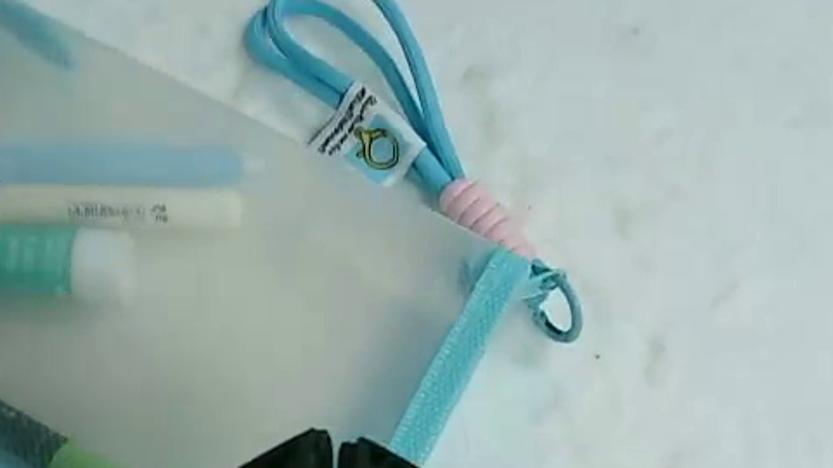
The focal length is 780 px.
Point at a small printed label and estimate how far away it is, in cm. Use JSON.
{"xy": [371, 134], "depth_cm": 24.6}
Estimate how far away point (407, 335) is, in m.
0.224
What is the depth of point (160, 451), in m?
0.202
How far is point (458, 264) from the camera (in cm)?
23.5
